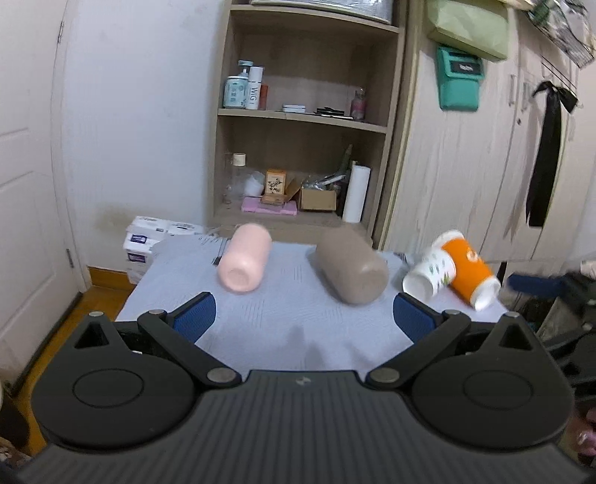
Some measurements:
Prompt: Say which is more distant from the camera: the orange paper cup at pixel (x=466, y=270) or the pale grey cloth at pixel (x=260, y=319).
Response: the orange paper cup

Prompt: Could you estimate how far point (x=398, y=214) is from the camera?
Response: 73.4 cm

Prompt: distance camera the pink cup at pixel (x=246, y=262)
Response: 33.5 cm

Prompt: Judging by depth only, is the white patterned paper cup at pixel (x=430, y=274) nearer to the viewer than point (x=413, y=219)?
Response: yes

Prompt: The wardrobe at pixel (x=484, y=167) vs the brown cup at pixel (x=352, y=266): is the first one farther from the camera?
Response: yes

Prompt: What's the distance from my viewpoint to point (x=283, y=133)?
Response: 94.7 cm

